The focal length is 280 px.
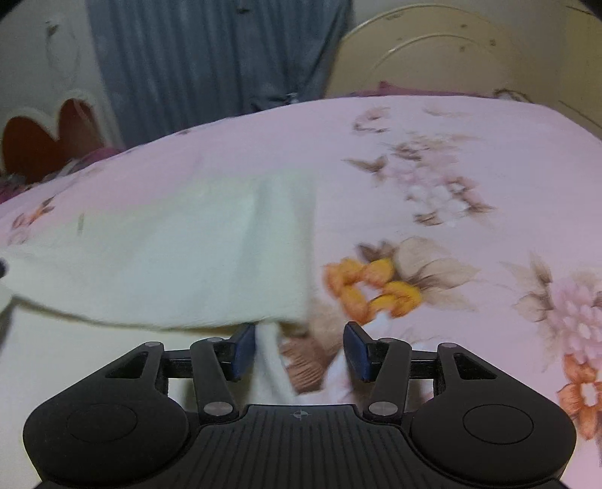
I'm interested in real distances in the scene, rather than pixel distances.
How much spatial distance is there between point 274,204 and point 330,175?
0.07 meters

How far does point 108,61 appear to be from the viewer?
88.9cm

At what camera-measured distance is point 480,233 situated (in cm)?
20.3

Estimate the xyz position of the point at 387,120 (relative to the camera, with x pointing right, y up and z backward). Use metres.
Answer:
(0.126, 0.207, -0.364)

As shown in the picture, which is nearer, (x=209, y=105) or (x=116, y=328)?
(x=116, y=328)

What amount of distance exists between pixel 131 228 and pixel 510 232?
36.4 centimetres

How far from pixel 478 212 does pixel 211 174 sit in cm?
28.2

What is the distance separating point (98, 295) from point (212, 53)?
4.442ft

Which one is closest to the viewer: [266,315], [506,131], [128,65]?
[266,315]

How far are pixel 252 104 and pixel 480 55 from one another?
1.43 meters

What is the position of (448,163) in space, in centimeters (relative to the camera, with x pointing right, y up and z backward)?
(16.9, 11.3, -27.8)

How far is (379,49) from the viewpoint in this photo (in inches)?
44.54

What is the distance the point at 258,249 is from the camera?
0.21 metres

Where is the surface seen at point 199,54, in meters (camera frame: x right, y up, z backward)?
(-0.495, 1.004, -1.020)

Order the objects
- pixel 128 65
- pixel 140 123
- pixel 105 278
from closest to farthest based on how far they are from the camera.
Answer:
1. pixel 105 278
2. pixel 128 65
3. pixel 140 123

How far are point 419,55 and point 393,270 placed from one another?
161.1 cm

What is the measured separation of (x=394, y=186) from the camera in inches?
10.02

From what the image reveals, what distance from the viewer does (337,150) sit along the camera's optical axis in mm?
310

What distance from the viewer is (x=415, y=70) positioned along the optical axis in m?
1.21

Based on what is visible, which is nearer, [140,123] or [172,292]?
[172,292]

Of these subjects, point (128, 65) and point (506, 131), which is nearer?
point (506, 131)

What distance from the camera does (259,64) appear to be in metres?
1.13

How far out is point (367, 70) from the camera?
121.9 centimetres
